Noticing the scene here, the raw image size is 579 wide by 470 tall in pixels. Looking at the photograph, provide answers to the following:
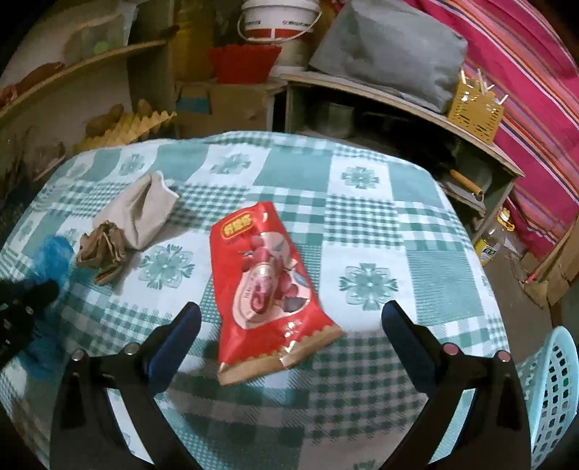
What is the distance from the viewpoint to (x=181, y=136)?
0.637m

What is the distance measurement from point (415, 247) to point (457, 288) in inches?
2.29

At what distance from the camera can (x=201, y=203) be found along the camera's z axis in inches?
8.07

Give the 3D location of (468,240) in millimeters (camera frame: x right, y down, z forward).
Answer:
(211, 4, 201)

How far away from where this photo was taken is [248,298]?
11.5 centimetres

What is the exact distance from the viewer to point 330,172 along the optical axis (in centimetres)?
25.9

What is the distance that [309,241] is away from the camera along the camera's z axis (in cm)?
18.5

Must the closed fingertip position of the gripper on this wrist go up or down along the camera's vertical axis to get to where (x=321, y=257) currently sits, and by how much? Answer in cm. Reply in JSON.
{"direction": "up", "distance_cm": 2.1}

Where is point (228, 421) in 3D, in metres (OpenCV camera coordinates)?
(-0.034, 0.103, 0.089)

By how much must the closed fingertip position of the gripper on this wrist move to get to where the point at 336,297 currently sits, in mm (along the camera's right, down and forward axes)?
(32, 6, 22)

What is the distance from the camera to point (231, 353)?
0.102 metres

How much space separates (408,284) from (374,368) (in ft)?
0.250

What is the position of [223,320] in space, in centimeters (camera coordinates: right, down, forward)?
(-3.7, 4.6, 11.4)

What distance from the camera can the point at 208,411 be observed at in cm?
9.1

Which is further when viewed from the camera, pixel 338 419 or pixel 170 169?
pixel 170 169

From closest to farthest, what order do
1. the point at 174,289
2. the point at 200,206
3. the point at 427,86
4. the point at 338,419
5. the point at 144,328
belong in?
the point at 338,419, the point at 144,328, the point at 174,289, the point at 200,206, the point at 427,86

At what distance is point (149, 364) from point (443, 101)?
2.450 feet

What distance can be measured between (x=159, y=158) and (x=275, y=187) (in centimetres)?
17.5

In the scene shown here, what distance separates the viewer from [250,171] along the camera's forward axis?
0.247m

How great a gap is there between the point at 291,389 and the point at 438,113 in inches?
28.22

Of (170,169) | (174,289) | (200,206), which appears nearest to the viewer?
(174,289)

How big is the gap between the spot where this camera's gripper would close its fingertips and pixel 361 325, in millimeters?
53

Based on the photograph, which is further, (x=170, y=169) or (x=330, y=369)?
(x=170, y=169)

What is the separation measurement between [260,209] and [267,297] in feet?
0.162

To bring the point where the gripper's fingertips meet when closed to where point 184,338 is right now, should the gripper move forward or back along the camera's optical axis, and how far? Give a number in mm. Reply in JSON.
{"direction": "back", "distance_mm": 46}

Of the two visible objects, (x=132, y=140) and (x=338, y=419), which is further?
(x=132, y=140)

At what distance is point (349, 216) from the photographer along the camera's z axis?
8.26 inches
